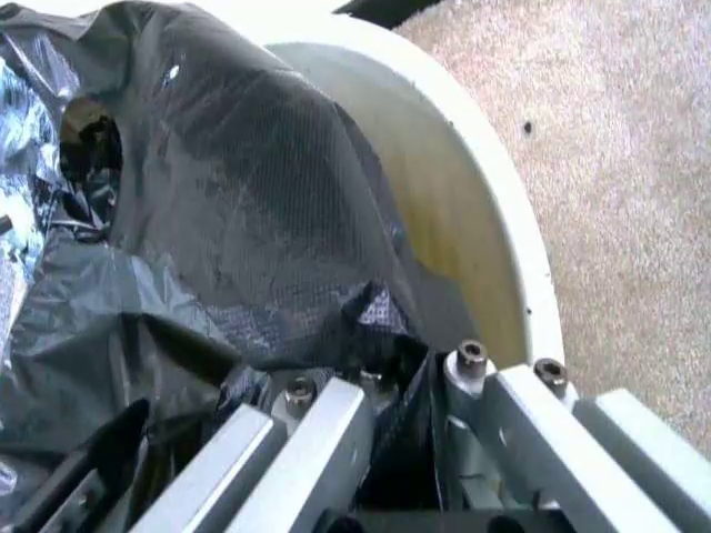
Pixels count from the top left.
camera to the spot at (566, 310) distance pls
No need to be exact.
35 centimeters

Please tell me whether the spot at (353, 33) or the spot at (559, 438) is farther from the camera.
The spot at (353, 33)

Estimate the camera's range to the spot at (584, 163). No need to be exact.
38 centimeters

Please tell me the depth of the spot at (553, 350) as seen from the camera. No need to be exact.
12 centimeters

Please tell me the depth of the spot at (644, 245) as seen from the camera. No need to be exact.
34 centimeters

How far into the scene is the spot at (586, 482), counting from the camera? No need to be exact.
6 centimeters

